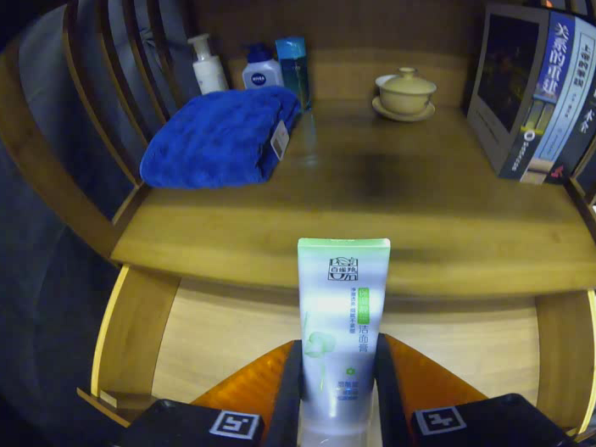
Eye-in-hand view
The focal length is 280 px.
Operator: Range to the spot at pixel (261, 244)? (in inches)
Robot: Approximately 9.8 in.
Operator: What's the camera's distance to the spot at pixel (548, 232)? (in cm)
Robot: Approximately 19.7 cm.
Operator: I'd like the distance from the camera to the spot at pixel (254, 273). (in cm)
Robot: Approximately 23.2 cm.
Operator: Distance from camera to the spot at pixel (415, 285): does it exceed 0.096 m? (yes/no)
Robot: Yes.
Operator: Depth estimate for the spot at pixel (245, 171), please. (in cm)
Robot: Approximately 26.9 cm.
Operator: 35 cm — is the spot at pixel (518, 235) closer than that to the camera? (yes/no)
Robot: Yes.
